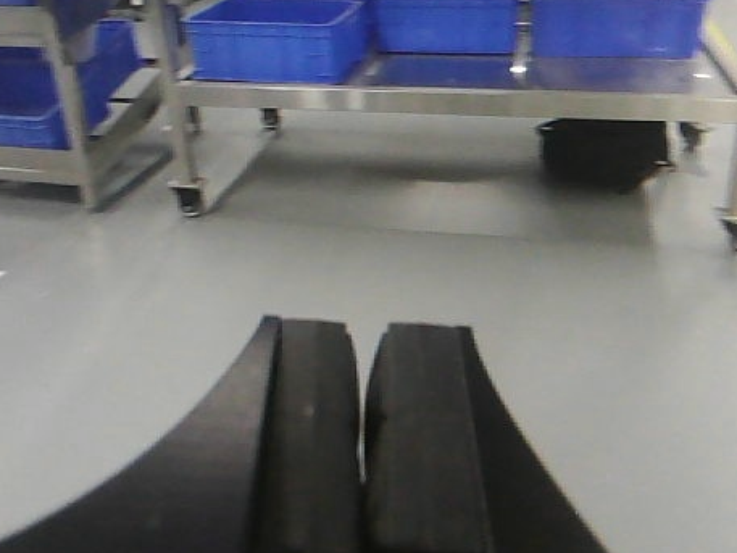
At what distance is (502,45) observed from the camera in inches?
86.20

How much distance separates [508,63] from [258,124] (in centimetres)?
100.5

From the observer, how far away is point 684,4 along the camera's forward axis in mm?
2059

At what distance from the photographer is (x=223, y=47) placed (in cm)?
202.5

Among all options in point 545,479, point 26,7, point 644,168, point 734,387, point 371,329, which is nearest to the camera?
point 545,479

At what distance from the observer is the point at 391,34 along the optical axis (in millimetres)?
2232

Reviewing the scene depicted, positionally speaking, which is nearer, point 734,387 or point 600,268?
point 734,387

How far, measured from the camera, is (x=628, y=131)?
7.301 ft

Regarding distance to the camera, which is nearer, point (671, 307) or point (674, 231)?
point (671, 307)

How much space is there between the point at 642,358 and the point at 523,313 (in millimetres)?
259

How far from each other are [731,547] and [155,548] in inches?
52.65

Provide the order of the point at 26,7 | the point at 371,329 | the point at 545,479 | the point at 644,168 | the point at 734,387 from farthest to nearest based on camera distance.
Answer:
the point at 644,168
the point at 26,7
the point at 371,329
the point at 734,387
the point at 545,479

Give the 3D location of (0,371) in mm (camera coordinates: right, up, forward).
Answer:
(-743, -191, 1626)

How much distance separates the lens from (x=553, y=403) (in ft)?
4.93

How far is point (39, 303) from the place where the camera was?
72.34 inches

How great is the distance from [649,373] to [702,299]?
1.035ft

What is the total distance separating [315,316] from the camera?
5.766ft

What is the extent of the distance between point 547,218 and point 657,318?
0.48m

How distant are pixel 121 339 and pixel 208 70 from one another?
2.536 feet

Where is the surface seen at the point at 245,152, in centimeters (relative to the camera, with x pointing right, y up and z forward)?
(-40.0, 40.5, 257.0)

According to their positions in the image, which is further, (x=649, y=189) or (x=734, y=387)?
(x=649, y=189)

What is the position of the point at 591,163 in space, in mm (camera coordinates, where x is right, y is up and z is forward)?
(629, 321, 2265)

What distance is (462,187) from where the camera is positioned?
2.29 metres
